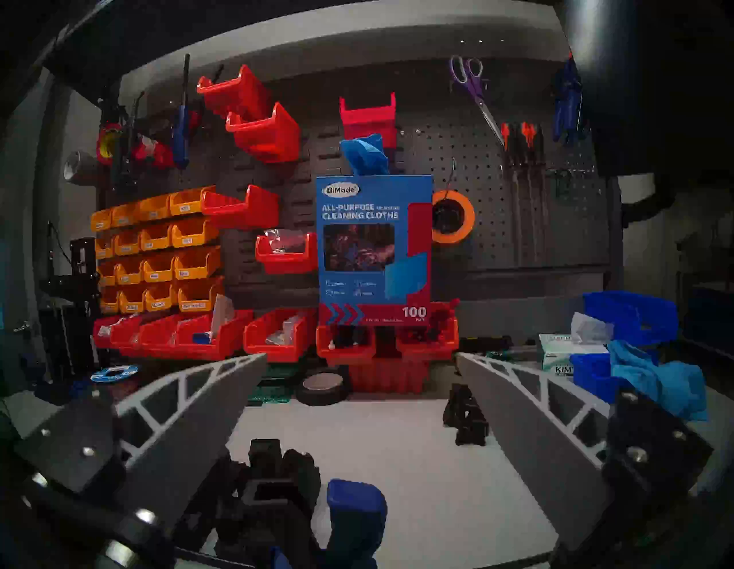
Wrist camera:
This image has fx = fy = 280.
Prompt: What depth would a depth sensor at the camera report for point (x=476, y=322)? (Unit: cm)
Response: 59.9 cm

Prompt: How far into the scene is point (x=364, y=286), counting from the camera? (Unit: cm)
Response: 44.3 cm

Prompt: Identify the one closer to the camera: point (x=542, y=255) or point (x=506, y=394).
Response: point (x=506, y=394)

Prompt: Camera distance of point (x=206, y=324)? (Unit: cm)
Response: 59.1 cm

